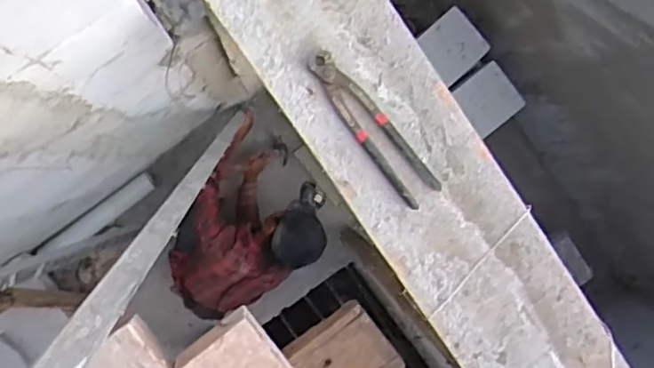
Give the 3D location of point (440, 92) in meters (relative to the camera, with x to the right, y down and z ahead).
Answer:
(0.138, -0.112, 0.767)

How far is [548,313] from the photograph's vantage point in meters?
0.797

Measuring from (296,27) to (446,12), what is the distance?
155.7cm

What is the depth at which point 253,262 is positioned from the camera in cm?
214.3

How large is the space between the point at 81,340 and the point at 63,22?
0.329 m

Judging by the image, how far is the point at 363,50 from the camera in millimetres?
757

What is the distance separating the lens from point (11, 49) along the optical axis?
0.634 meters

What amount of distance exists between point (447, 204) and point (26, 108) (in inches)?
22.14

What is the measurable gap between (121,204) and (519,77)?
5.100 feet

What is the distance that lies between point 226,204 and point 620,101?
1480mm

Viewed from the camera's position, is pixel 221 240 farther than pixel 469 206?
Yes

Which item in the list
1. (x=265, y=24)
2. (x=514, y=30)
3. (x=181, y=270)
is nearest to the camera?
(x=265, y=24)

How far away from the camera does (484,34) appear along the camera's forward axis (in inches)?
83.68

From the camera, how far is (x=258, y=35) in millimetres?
749

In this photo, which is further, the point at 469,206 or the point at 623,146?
the point at 623,146

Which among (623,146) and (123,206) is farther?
(123,206)

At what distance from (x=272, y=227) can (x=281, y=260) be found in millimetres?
124

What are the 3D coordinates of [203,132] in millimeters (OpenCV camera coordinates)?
(-483, -203, 2450)

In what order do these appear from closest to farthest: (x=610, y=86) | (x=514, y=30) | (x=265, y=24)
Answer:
(x=265, y=24), (x=610, y=86), (x=514, y=30)

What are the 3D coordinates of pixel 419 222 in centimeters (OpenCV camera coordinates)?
(11.6, 4.8, 78.4)

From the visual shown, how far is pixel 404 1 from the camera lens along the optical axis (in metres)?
2.232

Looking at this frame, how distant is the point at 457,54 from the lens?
2.172 m

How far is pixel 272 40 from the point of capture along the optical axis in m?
0.751
